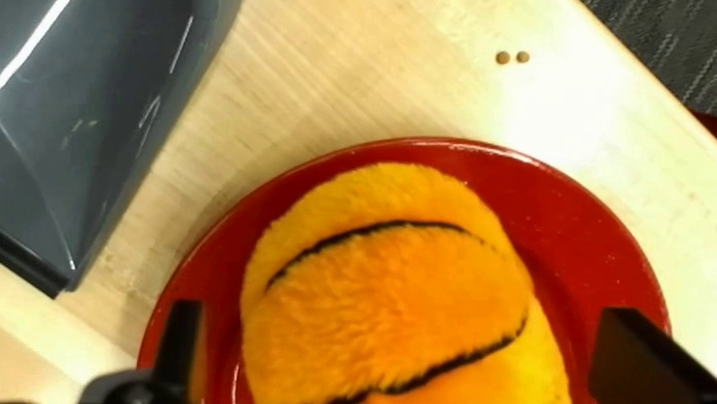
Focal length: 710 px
Question: The plate seen at 576,231 farther than the ball seen at 397,319 by (cm)?
Answer: about 12.3 cm

Question: distance camera point 389,83
I need it in cm.
Answer: about 33.2 cm

Question: How far is point 436,318 from me, looking through this camera (cm)?
Answer: about 21.6 cm

Question: Please tell me the depth of point 535,374 as seen from the camera. I need it in cm.
Answer: about 22.9 cm

Question: Relative to the camera, is point 54,132 farther off than point 347,380? True or false?
Answer: true

Question: I'd like to know the distance between point 166,185 and the ball seen at 397,319. I need it in cm.
Answer: about 15.2 cm

